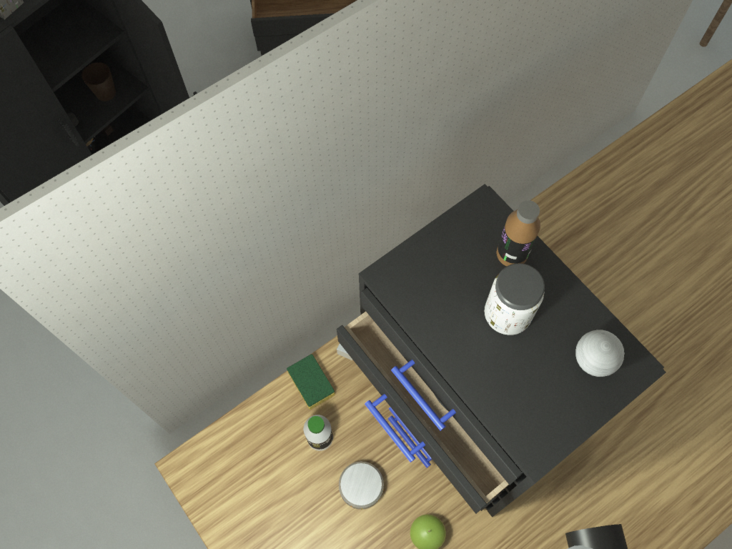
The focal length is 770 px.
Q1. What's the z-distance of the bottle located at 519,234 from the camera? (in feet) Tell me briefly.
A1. Looks like 3.6 feet.

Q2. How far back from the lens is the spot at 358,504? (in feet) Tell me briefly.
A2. Somewhere near 4.7 feet.

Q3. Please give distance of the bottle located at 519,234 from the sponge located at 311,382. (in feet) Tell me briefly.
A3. Roughly 2.0 feet in a straight line.

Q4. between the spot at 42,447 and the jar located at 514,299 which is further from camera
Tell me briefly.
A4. The spot at 42,447 is more distant.

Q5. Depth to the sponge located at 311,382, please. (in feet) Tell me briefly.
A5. Estimated at 5.0 feet.

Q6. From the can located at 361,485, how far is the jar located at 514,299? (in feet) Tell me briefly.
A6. approx 1.9 feet

